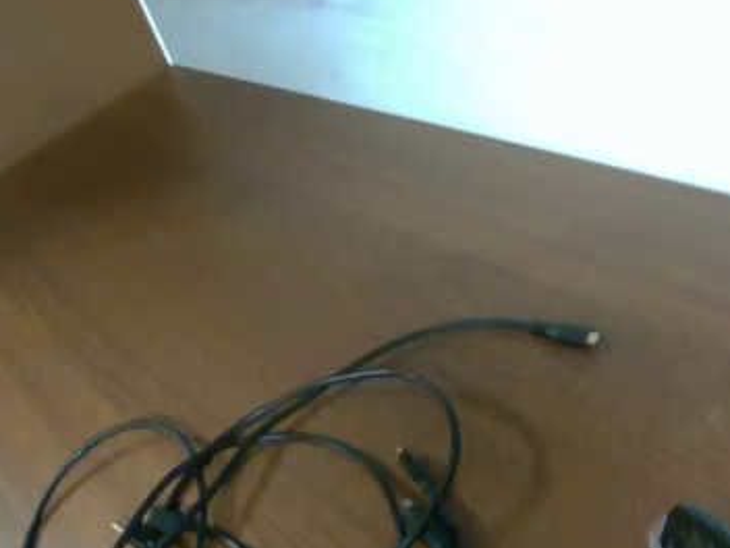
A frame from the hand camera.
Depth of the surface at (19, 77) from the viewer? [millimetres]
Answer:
912 millimetres
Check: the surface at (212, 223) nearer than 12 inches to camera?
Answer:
No
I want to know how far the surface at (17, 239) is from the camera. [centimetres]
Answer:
76.7 centimetres
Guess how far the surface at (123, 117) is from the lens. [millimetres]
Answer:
959 millimetres
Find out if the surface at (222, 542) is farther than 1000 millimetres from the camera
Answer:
No
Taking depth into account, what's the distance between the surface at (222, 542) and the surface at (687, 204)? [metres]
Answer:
0.427 metres
